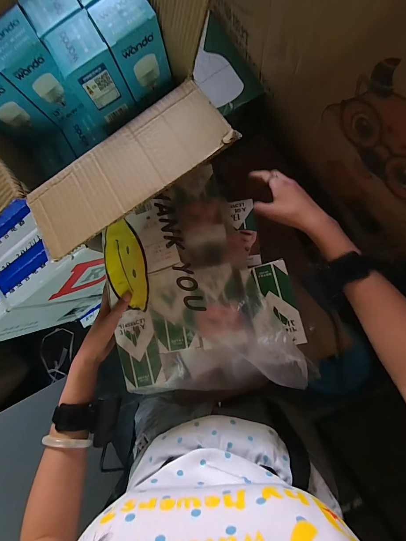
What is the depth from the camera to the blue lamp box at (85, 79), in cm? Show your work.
Edge pixels: (62, 22), (122, 124)
Physical size parallel to the image plane ≈ 18.3 cm
Size in the image = √((122 - 62)² + (124 - 22)²) = 118 px
Focal length ≈ 270 px
Depth = focal length · physical size / size in the image = 270 · 18.3 / 118 = 41.9 cm
